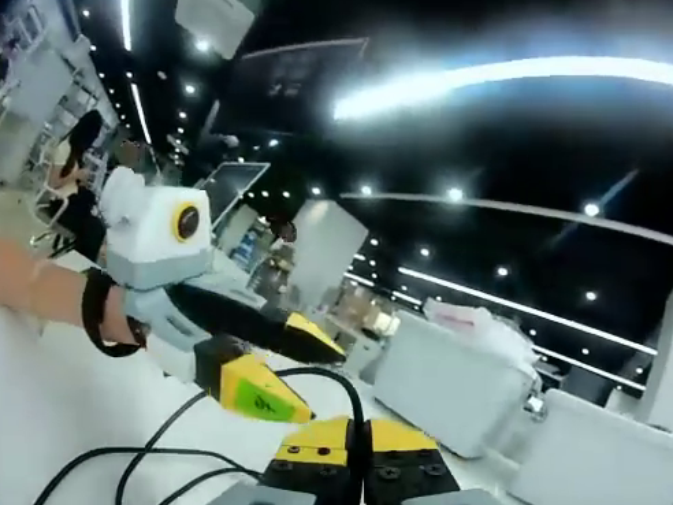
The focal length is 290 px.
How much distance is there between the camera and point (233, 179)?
33.46 inches

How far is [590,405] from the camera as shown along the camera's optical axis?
317mm

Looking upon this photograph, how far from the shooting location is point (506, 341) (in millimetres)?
616

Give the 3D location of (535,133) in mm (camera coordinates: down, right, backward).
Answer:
(-1095, 1682, -1926)

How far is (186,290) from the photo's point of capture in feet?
0.622

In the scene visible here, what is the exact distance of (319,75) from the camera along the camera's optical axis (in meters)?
0.740

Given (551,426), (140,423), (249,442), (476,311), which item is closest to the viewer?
(140,423)

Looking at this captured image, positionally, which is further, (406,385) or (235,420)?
(406,385)

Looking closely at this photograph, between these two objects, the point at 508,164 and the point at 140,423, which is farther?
the point at 508,164

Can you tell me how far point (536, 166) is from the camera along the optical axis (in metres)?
2.200

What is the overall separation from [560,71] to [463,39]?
84.0cm

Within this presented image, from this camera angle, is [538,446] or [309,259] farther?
[309,259]

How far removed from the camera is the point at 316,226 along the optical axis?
5523 millimetres

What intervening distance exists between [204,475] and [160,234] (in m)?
0.202

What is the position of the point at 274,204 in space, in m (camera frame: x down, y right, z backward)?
(-0.953, -1.234, -5.584)

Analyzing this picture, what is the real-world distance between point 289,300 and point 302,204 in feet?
6.083

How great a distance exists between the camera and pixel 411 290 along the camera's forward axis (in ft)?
18.621

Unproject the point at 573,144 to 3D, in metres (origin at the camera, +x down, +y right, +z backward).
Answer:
(-0.980, 1.935, -1.690)

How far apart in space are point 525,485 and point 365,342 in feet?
9.957

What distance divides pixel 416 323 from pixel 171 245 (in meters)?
0.718

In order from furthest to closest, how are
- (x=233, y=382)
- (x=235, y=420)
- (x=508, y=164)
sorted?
(x=508, y=164) → (x=235, y=420) → (x=233, y=382)

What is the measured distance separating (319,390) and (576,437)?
1.890 ft

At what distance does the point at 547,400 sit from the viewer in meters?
0.415
